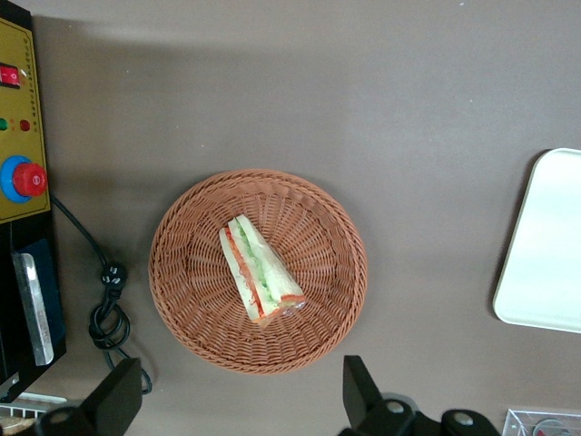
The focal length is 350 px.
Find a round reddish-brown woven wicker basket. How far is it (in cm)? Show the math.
Location: (195, 314)
Endpoints: (149, 271), (367, 271)
Apparent span = 367 - 149 = 218 px
Real span ≈ 29.2 cm
Distance from the camera = focal length × real span / apparent span = 350 × 29.2 / 218 = 46.9 cm
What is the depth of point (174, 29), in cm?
45.7
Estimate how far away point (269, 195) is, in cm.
49.1
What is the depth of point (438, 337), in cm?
55.1
